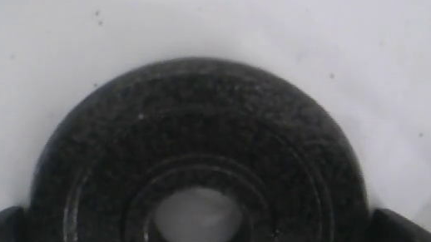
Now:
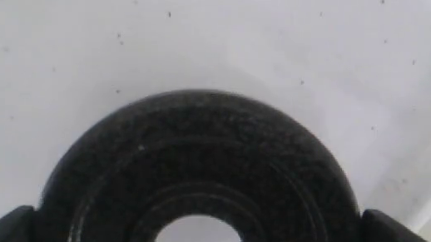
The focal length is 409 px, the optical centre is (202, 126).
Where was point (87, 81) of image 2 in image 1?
[46, 64]
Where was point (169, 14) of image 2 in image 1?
out of view
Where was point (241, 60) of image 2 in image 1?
[253, 37]
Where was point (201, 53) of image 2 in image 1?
[199, 28]
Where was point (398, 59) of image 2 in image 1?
out of view
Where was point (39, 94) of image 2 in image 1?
out of view
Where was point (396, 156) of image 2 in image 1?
out of view
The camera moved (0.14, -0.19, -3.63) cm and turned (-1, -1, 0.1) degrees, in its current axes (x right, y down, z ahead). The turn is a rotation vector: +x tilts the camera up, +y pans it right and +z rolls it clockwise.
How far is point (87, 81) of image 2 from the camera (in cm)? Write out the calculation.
Same point in image 1: (46, 64)
Lens distortion: small
Corrected for the turn = (46, 64) rotated by (1, 1, -0.1) degrees = (54, 57)
Shift in x = 54 - 87 = -33 px
Pixels from centre = 54 - 202 = -148 px
Depth = (focal length · move right - pixels from centre · move ahead) / shift = (409 · 0.14 - (-148) · (-3.63)) / (-33) = (57.26 - 537.24) / (-33) = -479.98 / (-33) = 14.5 cm
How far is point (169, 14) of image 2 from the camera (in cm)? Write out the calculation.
Same point in image 1: out of view, so can't triangulate
Depth ≈ 13.9 cm
